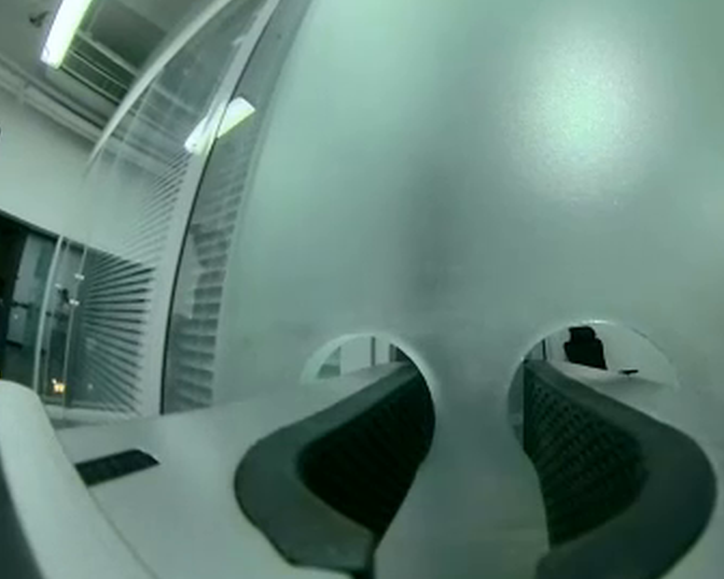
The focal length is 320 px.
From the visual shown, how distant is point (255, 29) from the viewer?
2.215ft

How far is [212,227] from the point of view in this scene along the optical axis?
20.19 inches

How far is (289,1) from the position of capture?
631 mm

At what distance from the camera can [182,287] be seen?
1.775 ft

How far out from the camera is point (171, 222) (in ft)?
2.02

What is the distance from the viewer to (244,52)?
0.66 metres

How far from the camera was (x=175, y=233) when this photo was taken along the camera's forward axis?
1.930 feet

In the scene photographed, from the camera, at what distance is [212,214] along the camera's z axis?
524 millimetres
